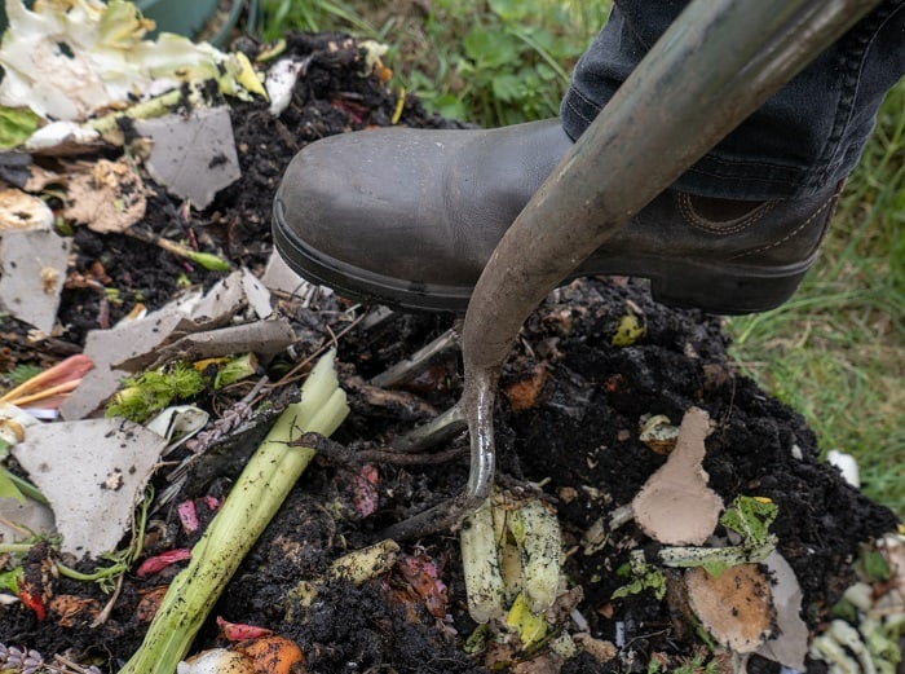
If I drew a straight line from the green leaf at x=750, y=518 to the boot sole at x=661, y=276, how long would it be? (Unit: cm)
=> About 14.4 cm, straight-line.
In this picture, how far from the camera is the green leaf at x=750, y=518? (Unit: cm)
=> Somewhere near 64.1 cm.
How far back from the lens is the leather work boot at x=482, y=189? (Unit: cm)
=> Close to 60.4 cm.
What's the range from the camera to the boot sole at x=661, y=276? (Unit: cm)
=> Somewhere near 62.2 cm.
